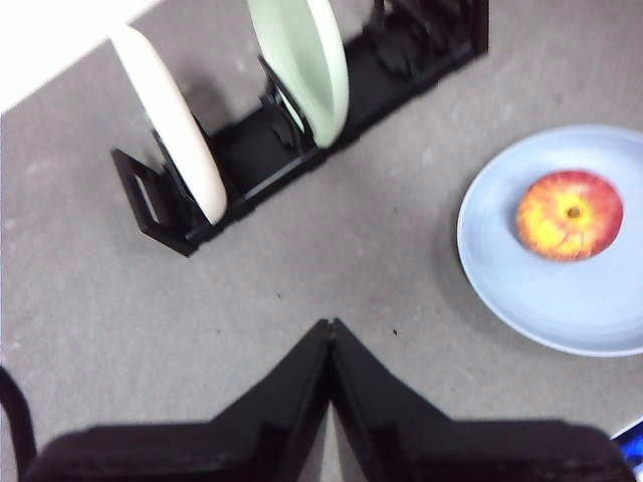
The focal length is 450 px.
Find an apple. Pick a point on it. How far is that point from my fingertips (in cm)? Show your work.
Where the fingertips would meet: at (332, 351), depth ≈ 12.3 cm
Apple: at (570, 211), depth ≈ 36.0 cm
Ahead = object depth − fingertip depth = 36.0 − 12.3 = 23.7 cm
Right of the fingertips ≈ 18.8 cm
Down from the fingertips ≈ -5.4 cm
Straight-line distance = √(ahead² + right² + down²) = √(23.7² + 18.8² + (-5.4)²) = 30.7 cm
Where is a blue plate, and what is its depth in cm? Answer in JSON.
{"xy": [577, 306], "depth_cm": 37.0}
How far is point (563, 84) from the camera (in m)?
0.450
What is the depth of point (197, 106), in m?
0.596
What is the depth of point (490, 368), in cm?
37.8
